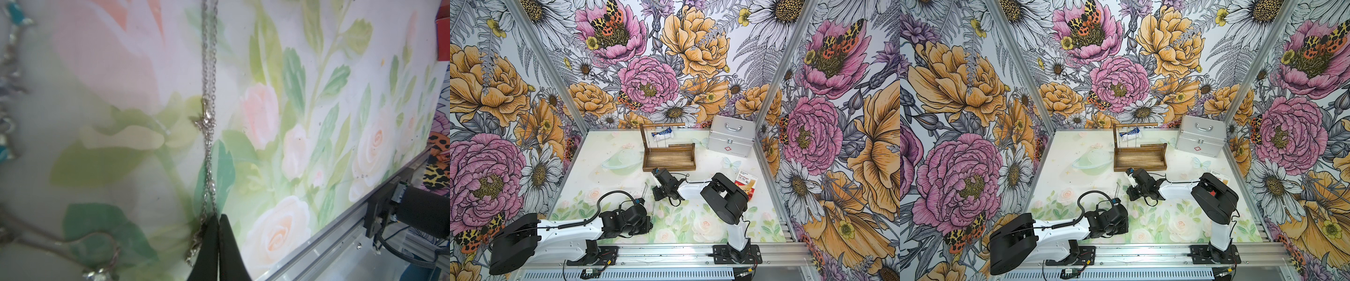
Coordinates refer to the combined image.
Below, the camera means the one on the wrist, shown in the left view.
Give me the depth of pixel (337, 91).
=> Roughly 14.1 cm.
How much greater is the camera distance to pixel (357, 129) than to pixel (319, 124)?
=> Roughly 4.1 cm.
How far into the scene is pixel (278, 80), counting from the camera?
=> Roughly 10.2 cm.
